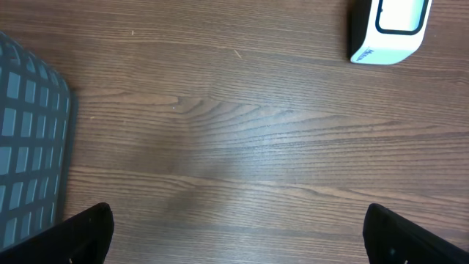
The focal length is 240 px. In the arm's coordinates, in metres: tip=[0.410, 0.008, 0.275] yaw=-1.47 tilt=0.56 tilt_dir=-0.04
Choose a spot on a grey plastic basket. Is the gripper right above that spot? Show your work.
Grey plastic basket: at (37, 97)
Spot straight below the gripper: (219, 172)
Gap right in the image: about -0.212 m
Gap up in the image: about 0.089 m
Image right, in the arm's axes = (cos(yaw), sin(yaw)) = (cos(-1.47), sin(-1.47)) = (0.101, -0.995)
Image up, in the arm's axes = (-sin(yaw), cos(yaw)) = (0.995, 0.101)
Move = gap right * image right + gap up * image up = -0.212 * (0.101, -0.995) + 0.089 * (0.995, 0.101) = (0.067, 0.220) m
Goal = tip + move = (0.410, 0.008) + (0.067, 0.220) = (0.477, 0.228) m
Distance to move = sqrt(0.067^2 + 0.220^2) = 0.230 m
Lined up (within 0.02 m)? 0.230 >= 0.02, so no
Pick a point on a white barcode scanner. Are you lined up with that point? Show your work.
White barcode scanner: at (388, 21)
Spot straight below the gripper: (219, 172)
Gap right in the image: about 0.242 m
Gap up in the image: about 0.225 m
Image right, in the arm's axes = (cos(yaw), sin(yaw)) = (cos(-1.47), sin(-1.47)) = (0.101, -0.995)
Image up, in the arm's axes = (-sin(yaw), cos(yaw)) = (0.995, 0.101)
Move = gap right * image right + gap up * image up = 0.242 * (0.101, -0.995) + 0.225 * (0.995, 0.101) = (0.248, -0.218) m
Goal = tip + move = (0.410, 0.008) + (0.248, -0.218) = (0.658, -0.210) m
Distance to move = sqrt(0.248^2 + (-0.218)^2) = 0.330 m
Lined up (within 0.02 m)? 0.330 >= 0.02, so no
